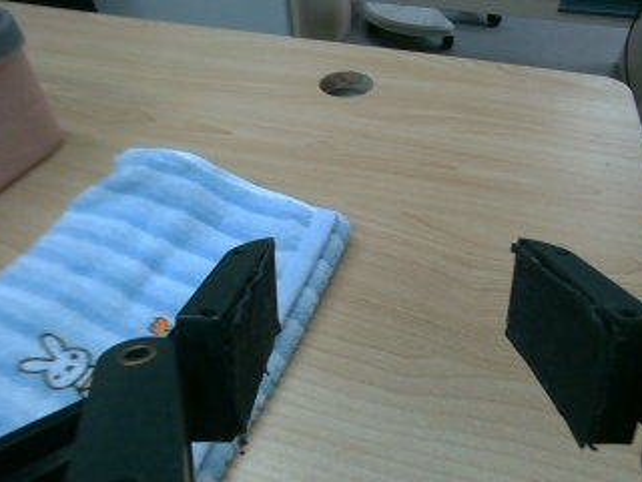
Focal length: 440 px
By my estimate, pixel <350, 203> is 283 millimetres from the camera.
The depth at pixel <115, 21> is 530 millimetres.
Comparing how far pixel <528, 290> and pixel <179, 201> are from the camera, the farther is pixel <179, 201>.
Of the two, pixel <508, 33> and pixel <378, 380>, the farther is pixel <508, 33>.
Measured from the camera, pixel <311, 135> is 340 millimetres away.
Straight-line distance, pixel <311, 135> to pixel <508, 33>: 1858 millimetres.
